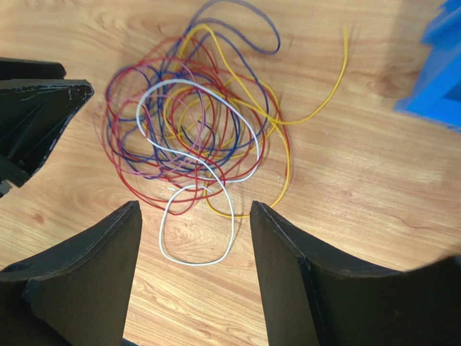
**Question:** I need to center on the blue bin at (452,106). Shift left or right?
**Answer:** right

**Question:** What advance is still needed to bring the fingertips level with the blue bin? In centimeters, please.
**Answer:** roughly 8.3cm

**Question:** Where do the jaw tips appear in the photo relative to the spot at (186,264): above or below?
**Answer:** above

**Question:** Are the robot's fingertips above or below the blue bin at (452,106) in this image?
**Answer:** below

